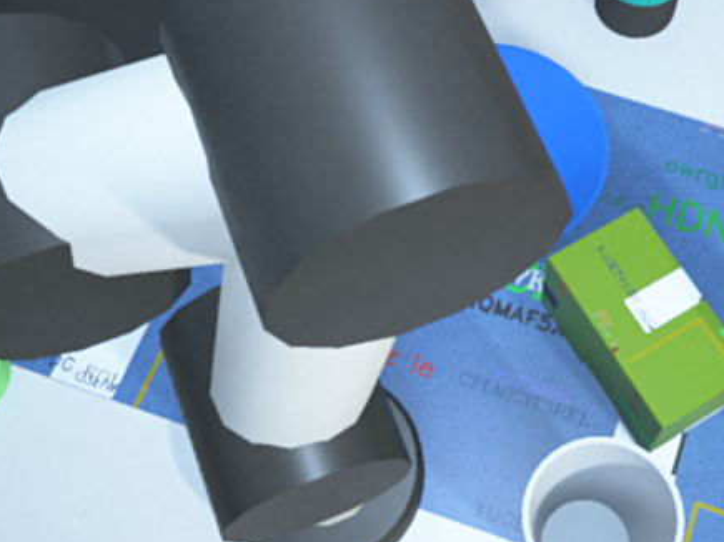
The z-distance from the camera to the box @ (643, 331) is 62.0cm.
Subtracting the depth of the spot at (355, 456) from that of the cup @ (603, 519) gives 17.7cm.
Given the spot at (300, 180) and the spot at (565, 451), the farther one from the lens is the spot at (565, 451).
Out of the spot at (664, 378) and the spot at (350, 271), the one further from the camera is the spot at (664, 378).
The camera is separated from the spot at (614, 315) by 62.5cm.
The 3D distance between the cup @ (603, 519) and the box @ (643, 331) comes to 12.0cm.
Relative to the camera, the spot at (107, 504) sits at a depth of 69.0cm.
Between the spot at (565, 451) and the spot at (107, 504), the distance is 28.9cm.
